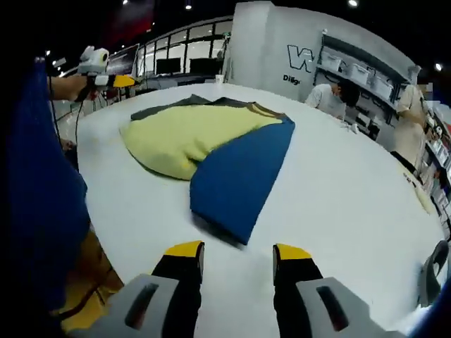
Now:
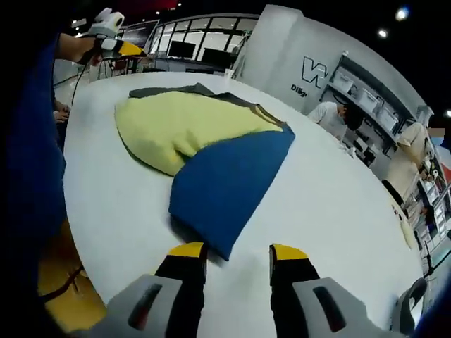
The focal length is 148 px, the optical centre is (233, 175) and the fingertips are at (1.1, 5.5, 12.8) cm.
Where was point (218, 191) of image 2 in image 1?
[230, 183]
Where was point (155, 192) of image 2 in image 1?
[175, 197]
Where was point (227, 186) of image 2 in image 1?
[238, 178]
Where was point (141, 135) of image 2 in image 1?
[152, 151]
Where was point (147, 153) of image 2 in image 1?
[162, 165]
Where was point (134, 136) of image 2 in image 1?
[146, 153]
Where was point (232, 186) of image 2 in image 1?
[242, 177]
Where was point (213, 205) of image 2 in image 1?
[228, 196]
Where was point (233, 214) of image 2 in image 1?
[247, 201]
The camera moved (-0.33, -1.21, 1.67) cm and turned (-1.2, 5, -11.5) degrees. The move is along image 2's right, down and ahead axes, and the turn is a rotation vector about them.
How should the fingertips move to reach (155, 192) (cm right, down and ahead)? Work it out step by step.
In image 1: (175, 197)
Lens distortion: too large to triangulate
Depth ≈ 14.7 cm
Right of the camera ≈ -8.6 cm
Down from the camera ≈ 1.9 cm
Offset = (right, down, depth) - fingertips = (-8.6, 1.9, 14.7) - (1.1, 5.5, 12.8) = (-9.7, -3.6, 1.9) cm
Between the fingers? no
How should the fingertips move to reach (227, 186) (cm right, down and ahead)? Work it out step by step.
In image 1: (238, 178)
Lens distortion: small
Corrected for the turn = (238, 178) rotated by (1.2, -5, 11.5) degrees = (225, 175)
Disparity in y = 175 - 186 = -11 px
Pixels from centre = 175 - 175 = 0 px
Depth = (focal length × move down - pixels from centre × move ahead) / disparity = (148 × (-1.21) - 0 × 1.67) / (-11) = (-179.08 - 0) / (-11) = -179.08 / (-11) = 16.3 cm
Right of the camera = (x - centre x) × depth / focal length = (227 - 233) × 16.3 / 148 = -0.7 cm
Down from the camera = (y - centre y) × depth / focal length = (186 - 175) × 16.3 / 148 = 1.2 cm
Offset = (right, down, depth) - fingertips = (-0.7, 1.2, 16.3) - (1.1, 5.5, 12.8) = (-1.8, -4.3, 3.5) cm
Between the fingers? no
